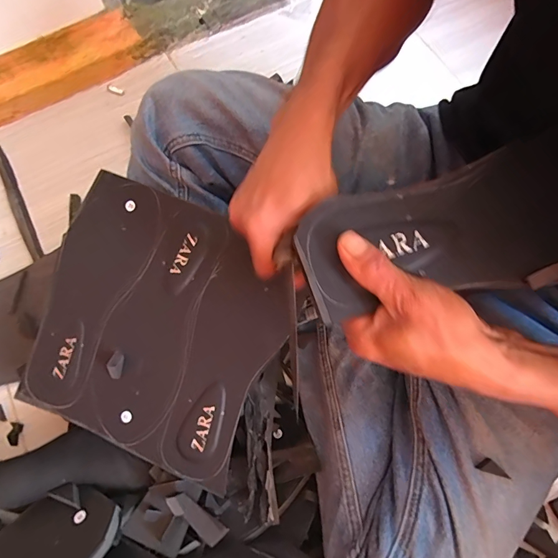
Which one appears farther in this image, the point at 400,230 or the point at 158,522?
the point at 158,522

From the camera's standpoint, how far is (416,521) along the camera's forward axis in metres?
0.296

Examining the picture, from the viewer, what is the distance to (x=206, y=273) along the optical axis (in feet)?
1.301

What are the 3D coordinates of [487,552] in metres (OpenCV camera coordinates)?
(0.165, 0.217, 0.292)

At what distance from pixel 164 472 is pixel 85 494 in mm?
82

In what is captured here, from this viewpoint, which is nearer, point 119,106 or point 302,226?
point 302,226

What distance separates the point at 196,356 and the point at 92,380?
0.116m

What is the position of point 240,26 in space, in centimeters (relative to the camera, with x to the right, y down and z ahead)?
(-6.8, -44.6, 68.0)

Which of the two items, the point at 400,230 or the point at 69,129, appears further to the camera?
the point at 69,129

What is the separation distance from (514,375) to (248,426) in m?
0.275

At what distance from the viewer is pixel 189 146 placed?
38.9 cm

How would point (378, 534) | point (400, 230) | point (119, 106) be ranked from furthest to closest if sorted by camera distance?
point (119, 106) → point (378, 534) → point (400, 230)

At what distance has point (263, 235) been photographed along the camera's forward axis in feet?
0.862

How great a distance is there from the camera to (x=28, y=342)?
18.67 inches

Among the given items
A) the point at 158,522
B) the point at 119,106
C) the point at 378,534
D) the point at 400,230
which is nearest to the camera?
the point at 400,230

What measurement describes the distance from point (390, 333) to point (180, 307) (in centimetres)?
24.0

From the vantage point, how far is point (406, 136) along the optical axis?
0.414 m

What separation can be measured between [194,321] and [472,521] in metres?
0.301

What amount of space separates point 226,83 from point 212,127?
0.169 ft

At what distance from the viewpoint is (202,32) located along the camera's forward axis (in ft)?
2.196

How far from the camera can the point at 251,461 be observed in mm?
389

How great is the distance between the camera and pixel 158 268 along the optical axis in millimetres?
405

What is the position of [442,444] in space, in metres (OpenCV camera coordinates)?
(0.140, 0.143, 0.319)
